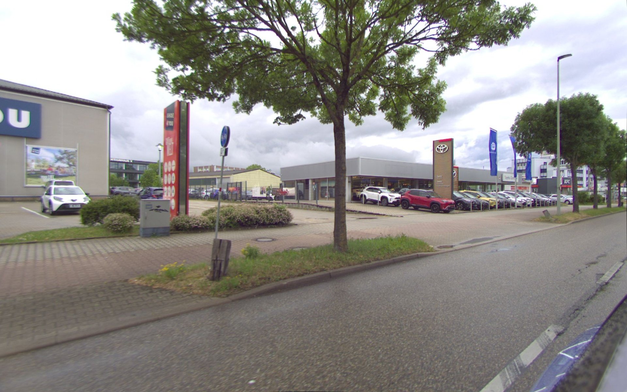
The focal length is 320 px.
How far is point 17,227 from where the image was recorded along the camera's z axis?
1149 cm

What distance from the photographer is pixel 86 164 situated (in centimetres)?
3473

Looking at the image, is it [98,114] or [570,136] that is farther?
[98,114]

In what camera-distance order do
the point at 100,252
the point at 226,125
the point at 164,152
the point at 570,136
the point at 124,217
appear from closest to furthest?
the point at 100,252 < the point at 226,125 < the point at 124,217 < the point at 164,152 < the point at 570,136

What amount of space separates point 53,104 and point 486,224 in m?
39.6

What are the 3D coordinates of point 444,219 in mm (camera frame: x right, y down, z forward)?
(7516, 1428, 18016)

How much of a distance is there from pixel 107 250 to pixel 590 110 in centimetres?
2868

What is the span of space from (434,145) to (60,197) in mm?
25235

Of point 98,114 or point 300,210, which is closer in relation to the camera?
point 300,210

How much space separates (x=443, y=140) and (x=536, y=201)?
19891mm

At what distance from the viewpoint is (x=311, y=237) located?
34.5 feet

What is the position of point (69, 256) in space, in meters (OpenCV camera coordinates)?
(-5.09, 1.32, 6.88)

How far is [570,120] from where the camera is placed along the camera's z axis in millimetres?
23181

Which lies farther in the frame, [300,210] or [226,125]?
[300,210]

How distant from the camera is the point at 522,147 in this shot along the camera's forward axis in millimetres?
24857

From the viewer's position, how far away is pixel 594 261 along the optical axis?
7533 millimetres

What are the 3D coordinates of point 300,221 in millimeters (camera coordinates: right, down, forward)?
(-418, 1315, 15066)

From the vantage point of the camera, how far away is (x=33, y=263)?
628 centimetres

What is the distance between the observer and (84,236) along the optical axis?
9.14 metres

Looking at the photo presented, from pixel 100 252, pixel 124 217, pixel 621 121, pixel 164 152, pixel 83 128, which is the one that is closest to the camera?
pixel 100 252

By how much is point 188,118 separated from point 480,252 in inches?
398

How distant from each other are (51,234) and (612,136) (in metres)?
39.1

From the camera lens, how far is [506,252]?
877 centimetres
